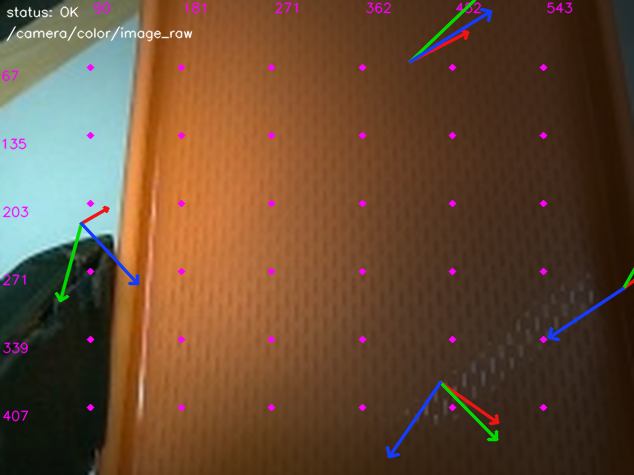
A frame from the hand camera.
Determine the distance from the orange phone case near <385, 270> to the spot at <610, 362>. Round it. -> 3 cm
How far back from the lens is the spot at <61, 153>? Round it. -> 35 cm
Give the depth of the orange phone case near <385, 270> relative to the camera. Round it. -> 10 cm
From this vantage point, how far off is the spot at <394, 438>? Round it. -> 9 cm
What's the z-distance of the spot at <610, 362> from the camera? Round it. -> 9 cm
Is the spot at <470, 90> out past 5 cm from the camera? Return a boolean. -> true
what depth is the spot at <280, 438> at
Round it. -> 9 cm
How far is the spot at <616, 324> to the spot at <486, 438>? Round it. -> 2 cm
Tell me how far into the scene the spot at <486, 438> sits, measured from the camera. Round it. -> 9 cm
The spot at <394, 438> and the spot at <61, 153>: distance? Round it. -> 30 cm
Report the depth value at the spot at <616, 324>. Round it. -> 9 cm
